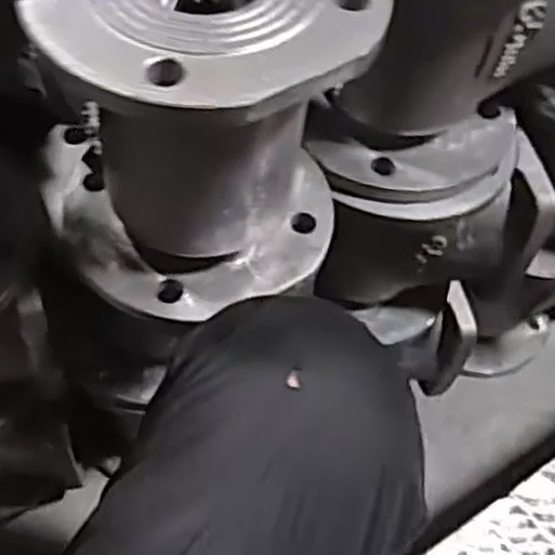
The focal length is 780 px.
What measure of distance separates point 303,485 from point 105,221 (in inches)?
8.64

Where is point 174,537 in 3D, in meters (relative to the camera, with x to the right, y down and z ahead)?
(-0.050, 0.120, 0.375)

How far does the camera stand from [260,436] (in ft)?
1.29

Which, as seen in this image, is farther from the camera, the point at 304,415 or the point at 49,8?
the point at 304,415

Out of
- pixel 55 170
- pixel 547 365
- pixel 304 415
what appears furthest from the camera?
pixel 547 365

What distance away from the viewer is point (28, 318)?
510 mm

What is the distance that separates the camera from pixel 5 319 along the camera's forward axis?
20.20 inches

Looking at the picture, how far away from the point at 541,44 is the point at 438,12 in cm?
9.1

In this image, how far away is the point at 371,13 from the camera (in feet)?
1.19

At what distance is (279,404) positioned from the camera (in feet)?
1.30

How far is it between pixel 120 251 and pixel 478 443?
535 millimetres

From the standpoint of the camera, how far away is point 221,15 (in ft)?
1.17

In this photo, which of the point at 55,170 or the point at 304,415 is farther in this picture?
the point at 55,170

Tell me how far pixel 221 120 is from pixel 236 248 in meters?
0.14

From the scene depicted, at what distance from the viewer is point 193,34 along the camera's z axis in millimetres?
346

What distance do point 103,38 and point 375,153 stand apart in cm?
26.5

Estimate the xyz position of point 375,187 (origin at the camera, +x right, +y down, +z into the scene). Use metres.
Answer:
(0.066, -0.064, 0.549)

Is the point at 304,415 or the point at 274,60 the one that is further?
the point at 304,415

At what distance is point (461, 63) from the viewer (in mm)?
494

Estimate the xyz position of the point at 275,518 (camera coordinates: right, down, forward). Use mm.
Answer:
(-3, 112, 381)

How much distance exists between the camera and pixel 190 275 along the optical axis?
1.596 ft

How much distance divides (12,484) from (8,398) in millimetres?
198

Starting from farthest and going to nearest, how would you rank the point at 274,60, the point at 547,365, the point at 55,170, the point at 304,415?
the point at 547,365
the point at 55,170
the point at 304,415
the point at 274,60
